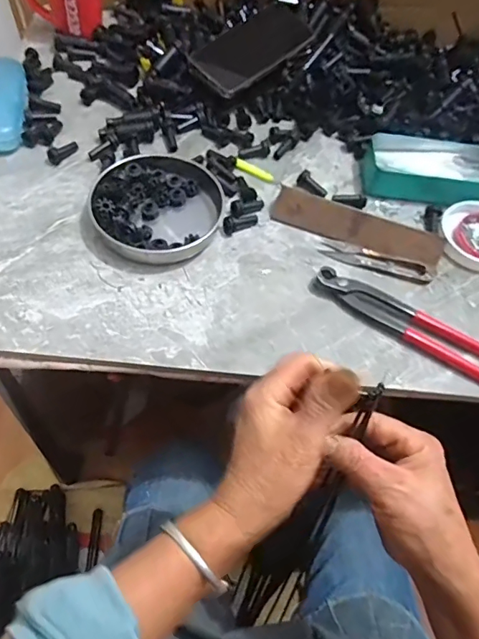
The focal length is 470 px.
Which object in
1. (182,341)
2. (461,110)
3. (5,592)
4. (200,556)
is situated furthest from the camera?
(5,592)

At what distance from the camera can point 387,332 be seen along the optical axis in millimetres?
474

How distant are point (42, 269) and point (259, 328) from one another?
0.746 feet

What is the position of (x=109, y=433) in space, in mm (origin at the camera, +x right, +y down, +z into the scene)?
(-310, 272, 1058)

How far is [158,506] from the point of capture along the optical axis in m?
0.523

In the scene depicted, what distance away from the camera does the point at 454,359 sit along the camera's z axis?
1.534ft

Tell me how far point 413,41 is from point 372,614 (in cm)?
79.7

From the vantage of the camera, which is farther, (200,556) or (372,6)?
(372,6)

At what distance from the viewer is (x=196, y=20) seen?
0.693m

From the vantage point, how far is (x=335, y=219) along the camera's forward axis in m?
0.538

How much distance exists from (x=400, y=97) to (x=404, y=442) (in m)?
0.542

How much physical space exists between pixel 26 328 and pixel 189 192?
24.1cm

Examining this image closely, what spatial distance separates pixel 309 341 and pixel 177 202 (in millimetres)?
218

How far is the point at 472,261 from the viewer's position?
0.545 metres

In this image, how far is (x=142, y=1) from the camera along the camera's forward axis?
74.3cm

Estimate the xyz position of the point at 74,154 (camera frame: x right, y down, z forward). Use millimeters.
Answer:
(-202, -198, 568)

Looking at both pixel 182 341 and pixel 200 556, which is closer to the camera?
pixel 200 556

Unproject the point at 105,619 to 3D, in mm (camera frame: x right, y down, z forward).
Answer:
(-77, 174, 247)

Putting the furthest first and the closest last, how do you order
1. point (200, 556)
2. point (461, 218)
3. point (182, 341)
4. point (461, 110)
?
1. point (461, 110)
2. point (461, 218)
3. point (182, 341)
4. point (200, 556)

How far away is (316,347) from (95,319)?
21.4 cm

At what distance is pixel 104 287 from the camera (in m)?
0.459

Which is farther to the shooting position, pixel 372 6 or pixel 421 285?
pixel 372 6

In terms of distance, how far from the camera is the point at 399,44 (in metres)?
0.766
